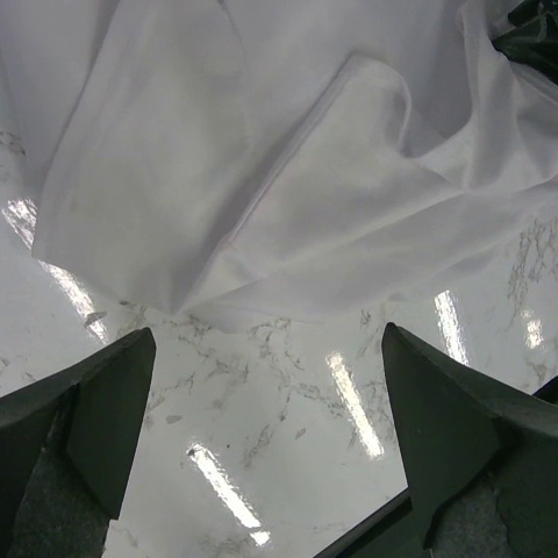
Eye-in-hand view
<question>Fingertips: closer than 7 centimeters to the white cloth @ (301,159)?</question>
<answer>no</answer>
